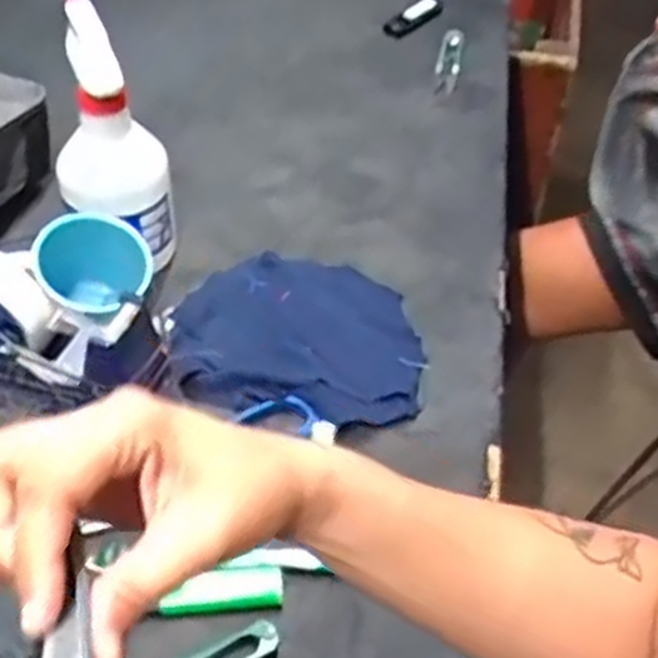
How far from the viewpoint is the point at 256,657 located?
0.507m

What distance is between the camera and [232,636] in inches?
20.18

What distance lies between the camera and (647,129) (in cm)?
81.1

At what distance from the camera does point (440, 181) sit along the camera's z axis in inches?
32.22

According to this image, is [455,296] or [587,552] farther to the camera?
[455,296]

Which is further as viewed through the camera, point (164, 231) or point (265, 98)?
point (265, 98)

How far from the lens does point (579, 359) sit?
1699 millimetres

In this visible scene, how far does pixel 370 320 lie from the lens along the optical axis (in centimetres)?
68.5

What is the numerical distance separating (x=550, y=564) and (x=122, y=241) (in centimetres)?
36.6

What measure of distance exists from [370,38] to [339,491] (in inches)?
28.28

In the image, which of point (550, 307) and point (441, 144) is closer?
point (441, 144)

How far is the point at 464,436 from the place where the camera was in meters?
0.625

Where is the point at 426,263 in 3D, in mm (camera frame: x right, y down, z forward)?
(76, -51, 733)

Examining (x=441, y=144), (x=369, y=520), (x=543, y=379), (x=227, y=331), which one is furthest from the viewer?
(x=543, y=379)

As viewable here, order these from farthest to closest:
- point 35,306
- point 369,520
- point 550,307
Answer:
point 550,307, point 35,306, point 369,520

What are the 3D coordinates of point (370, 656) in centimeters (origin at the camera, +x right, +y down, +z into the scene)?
(2.2, 17.8, 51.0)

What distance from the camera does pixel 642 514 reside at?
1.581 meters

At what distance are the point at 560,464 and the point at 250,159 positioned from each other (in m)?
1.120

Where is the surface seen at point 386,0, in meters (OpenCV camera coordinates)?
(0.060, -0.343, 0.985)

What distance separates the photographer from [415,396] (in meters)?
0.635

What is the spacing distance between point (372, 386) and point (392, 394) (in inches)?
0.57

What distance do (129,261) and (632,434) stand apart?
53.60 inches

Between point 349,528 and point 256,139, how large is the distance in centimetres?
59.3
